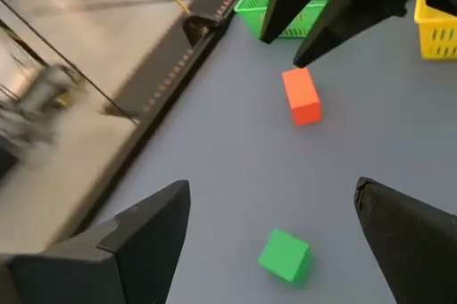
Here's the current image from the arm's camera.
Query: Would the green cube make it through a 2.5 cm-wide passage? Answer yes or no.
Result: no
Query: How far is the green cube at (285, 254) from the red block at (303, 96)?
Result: 16.5 cm or so.
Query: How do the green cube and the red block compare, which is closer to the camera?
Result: The green cube is nearer the lens.
